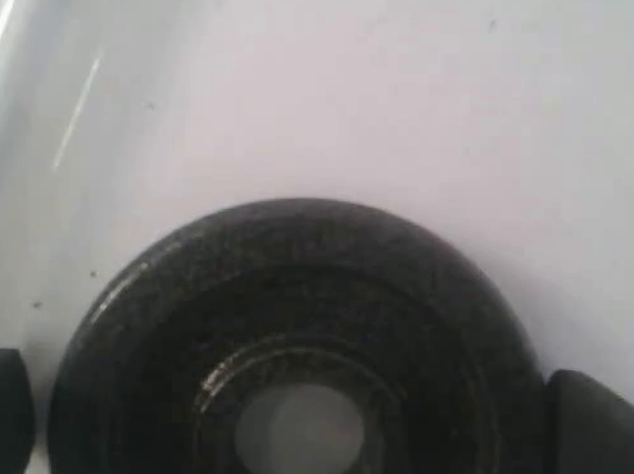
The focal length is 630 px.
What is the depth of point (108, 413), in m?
0.099
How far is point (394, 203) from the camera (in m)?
0.108
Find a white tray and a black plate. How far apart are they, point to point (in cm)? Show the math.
White tray: pixel (398, 121), depth ≈ 10.7 cm
Black plate: pixel (295, 429), depth ≈ 11.0 cm
Gap across the image ≈ 5.6 cm
Depth gap = 11.0 - 10.7 = 0.3 cm
Total distance = sqrt(gap across the image^2 + depth gap^2) = sqrt(5.6^2 + 0.3^2) = 5.6 cm
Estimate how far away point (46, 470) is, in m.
0.109
